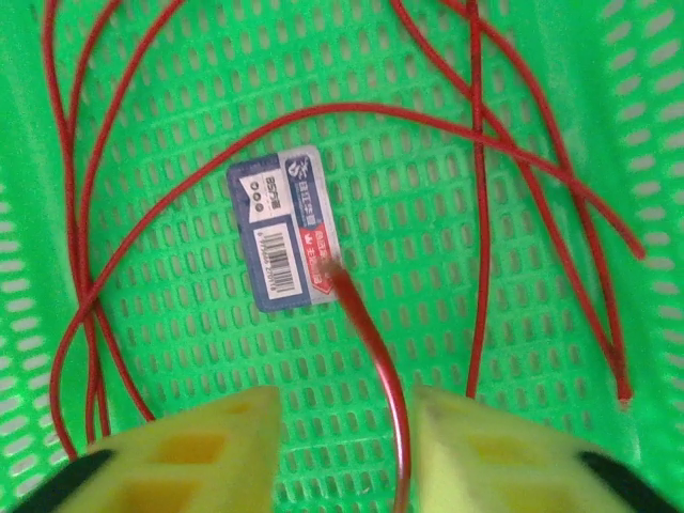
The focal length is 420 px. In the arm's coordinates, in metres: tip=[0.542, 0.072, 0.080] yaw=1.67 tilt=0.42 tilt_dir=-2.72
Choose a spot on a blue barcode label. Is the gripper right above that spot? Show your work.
Blue barcode label: pixel (288, 230)
Going straight down, the gripper lands at: (366, 341)
Gap right in the image ~ -0.028 m
Gap up in the image ~ 0.039 m
Image right, in the arm's axes = (cos(yaw), sin(yaw)) = (cos(1.67), sin(1.67)) = (-0.099, 0.995)
Image up, in the arm's axes = (-sin(yaw), cos(yaw)) = (-0.995, -0.099)
Move = gap right * image right + gap up * image up = -0.028 * (-0.099, 0.995) + 0.039 * (-0.995, -0.099) = (-0.036, -0.032) m
New position = tip + move = (0.542, 0.072) + (-0.036, -0.032) = (0.506, 0.040) m
Distance to move = sqrt((-0.036)**2 + (-0.032)**2) = 0.048 m
Lined up (within 0.02 m)? 0.048 >= 0.02, so no
